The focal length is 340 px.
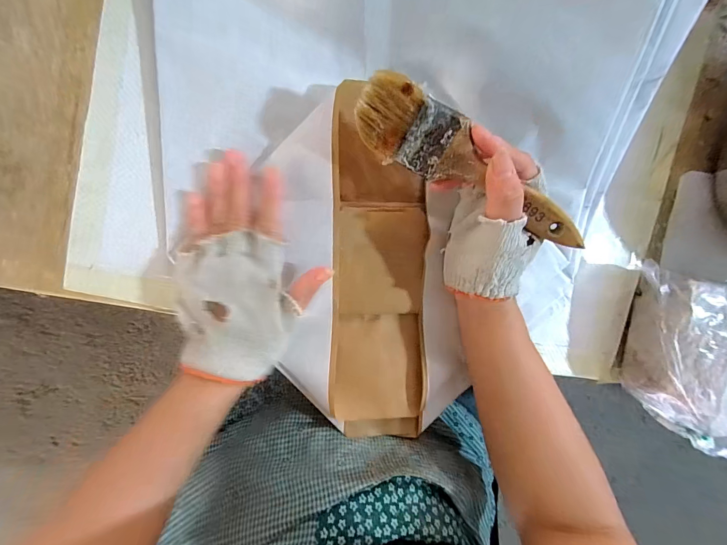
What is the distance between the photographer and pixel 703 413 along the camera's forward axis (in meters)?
0.311

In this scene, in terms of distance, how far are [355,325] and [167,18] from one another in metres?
0.287

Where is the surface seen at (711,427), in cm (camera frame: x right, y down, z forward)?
(32.1, 14.3, 31.8)

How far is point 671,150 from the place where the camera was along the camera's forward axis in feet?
1.102

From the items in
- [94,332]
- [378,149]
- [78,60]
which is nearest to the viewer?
[378,149]

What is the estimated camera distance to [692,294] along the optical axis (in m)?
0.299

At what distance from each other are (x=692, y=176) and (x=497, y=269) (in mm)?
257

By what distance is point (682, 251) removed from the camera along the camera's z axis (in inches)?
14.01

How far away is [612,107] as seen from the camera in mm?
267

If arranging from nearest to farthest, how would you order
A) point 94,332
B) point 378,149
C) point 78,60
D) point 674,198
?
point 378,149, point 78,60, point 674,198, point 94,332

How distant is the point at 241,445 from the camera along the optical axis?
323 millimetres

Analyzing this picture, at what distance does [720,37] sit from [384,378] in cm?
43.4

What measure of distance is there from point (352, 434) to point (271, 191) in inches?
8.97

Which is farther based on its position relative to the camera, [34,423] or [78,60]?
[34,423]

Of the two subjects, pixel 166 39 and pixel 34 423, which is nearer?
pixel 166 39

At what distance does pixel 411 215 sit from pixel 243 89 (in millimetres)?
171

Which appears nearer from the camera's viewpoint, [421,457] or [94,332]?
[421,457]

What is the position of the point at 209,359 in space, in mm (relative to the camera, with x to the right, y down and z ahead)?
(-118, 66, 264)

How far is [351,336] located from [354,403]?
0.063m

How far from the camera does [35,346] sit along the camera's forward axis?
91.8cm

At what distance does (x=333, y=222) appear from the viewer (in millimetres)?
286

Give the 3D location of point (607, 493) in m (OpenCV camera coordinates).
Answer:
(0.189, 0.170, 0.266)

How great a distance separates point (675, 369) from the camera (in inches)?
12.10
